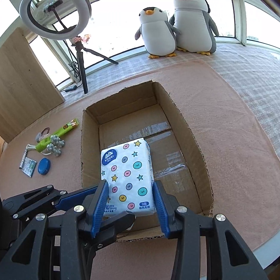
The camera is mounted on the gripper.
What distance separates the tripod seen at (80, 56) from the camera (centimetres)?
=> 36.3 cm.
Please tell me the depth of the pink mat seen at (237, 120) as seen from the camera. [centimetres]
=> 23.1 cm.
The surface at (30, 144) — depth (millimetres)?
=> 397 mm.
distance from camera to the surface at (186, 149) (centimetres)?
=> 20.5 cm.
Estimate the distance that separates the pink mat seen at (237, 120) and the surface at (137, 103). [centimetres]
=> 22.8 cm.
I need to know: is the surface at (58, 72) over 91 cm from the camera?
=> No.
